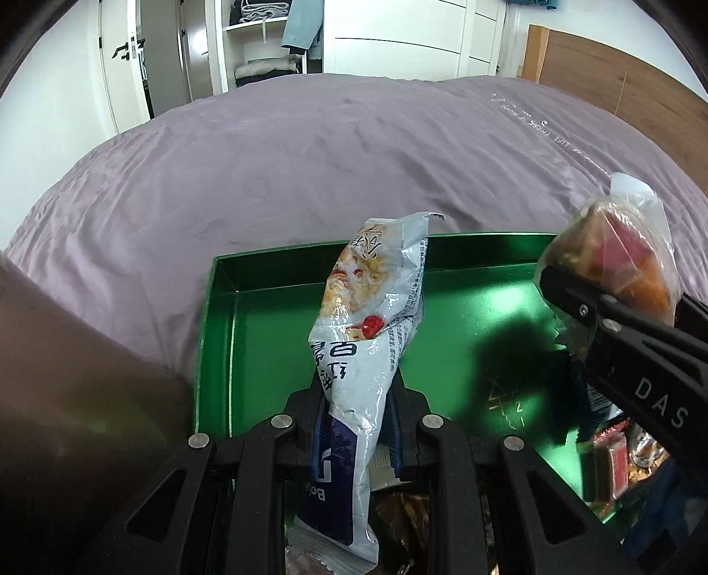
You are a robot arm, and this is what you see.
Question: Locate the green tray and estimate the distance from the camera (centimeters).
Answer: column 272, row 319, 15.2 centimetres

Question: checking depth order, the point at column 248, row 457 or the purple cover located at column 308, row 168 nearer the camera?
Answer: point at column 248, row 457

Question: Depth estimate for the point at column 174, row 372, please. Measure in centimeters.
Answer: 12.7

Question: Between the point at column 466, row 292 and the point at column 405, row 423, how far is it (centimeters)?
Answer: 11.2

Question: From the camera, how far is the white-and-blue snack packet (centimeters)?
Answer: 9.5

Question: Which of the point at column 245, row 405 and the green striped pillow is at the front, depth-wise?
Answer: not in the image

